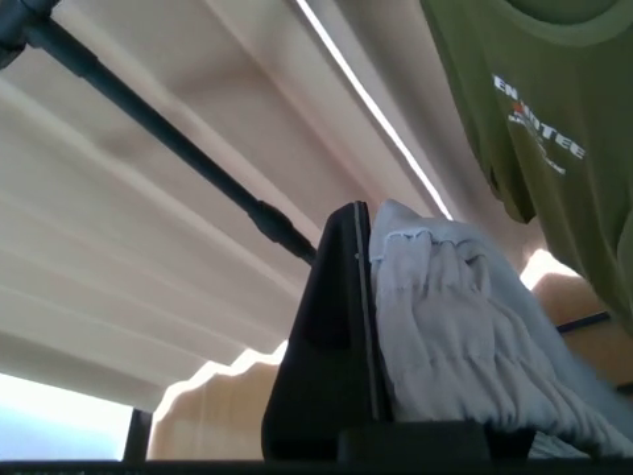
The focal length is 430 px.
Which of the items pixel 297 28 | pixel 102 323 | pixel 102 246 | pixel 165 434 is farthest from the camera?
pixel 165 434

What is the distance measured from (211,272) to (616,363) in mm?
955

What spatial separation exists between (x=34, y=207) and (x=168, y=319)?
1.640 ft

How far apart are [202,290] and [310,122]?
60.0 centimetres

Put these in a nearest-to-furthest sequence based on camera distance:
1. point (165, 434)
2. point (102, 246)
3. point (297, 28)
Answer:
1. point (297, 28)
2. point (102, 246)
3. point (165, 434)

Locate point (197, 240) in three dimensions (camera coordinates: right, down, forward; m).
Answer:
(-0.254, 0.006, 0.939)

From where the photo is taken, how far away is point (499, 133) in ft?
1.778

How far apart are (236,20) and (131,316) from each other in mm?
916

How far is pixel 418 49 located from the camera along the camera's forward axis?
1.950ft

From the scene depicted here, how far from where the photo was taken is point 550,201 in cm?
50.8

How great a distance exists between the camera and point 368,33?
57.0cm

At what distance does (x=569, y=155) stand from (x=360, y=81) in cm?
32.6

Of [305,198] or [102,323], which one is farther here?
[102,323]

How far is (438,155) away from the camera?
29.30 inches

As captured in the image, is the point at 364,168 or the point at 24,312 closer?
the point at 364,168

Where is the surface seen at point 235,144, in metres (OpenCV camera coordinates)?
(-0.132, -0.154, 0.719)

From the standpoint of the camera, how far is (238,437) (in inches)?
56.84

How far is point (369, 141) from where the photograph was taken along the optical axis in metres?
0.710

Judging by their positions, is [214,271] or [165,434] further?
[165,434]

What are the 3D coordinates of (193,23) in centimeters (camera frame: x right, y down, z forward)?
(-16.0, -28.0, 56.8)

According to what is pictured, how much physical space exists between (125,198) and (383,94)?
0.515m

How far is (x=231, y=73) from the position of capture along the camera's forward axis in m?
0.628

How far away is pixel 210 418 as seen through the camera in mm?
1550
